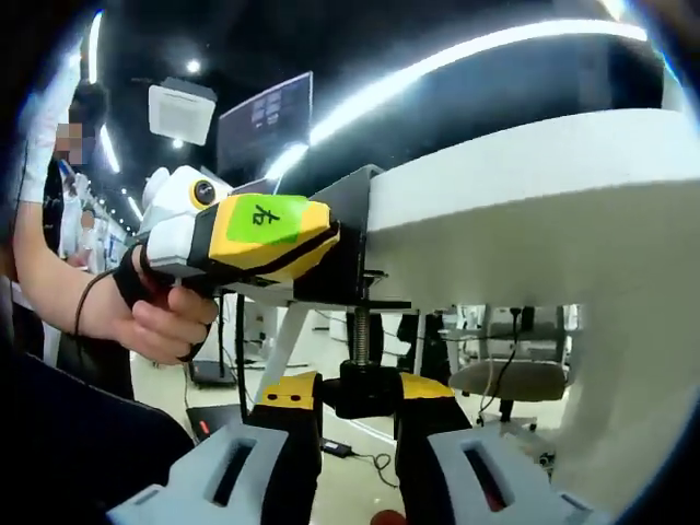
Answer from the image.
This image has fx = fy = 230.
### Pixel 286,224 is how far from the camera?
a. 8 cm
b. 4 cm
a

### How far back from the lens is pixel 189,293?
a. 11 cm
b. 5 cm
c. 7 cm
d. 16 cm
a

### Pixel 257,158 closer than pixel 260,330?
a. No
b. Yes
b

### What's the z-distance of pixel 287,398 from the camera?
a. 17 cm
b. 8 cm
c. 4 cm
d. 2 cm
b

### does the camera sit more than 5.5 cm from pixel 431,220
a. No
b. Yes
b

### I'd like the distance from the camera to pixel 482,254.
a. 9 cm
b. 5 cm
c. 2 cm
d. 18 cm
a

